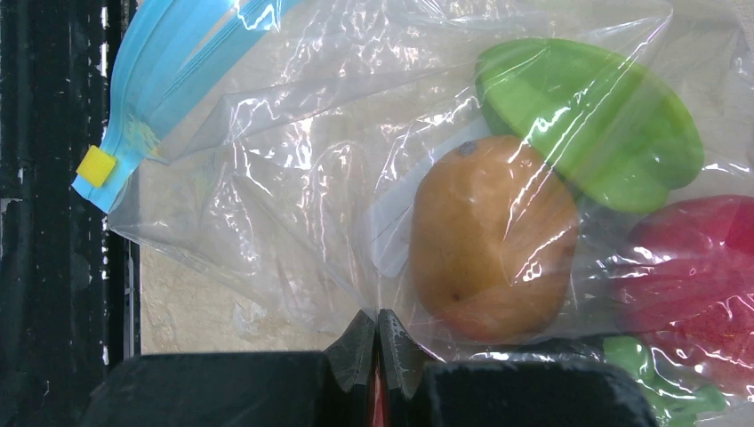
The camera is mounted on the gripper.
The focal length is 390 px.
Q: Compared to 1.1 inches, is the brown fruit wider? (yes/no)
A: yes
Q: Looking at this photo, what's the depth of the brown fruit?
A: approx. 5.4 inches
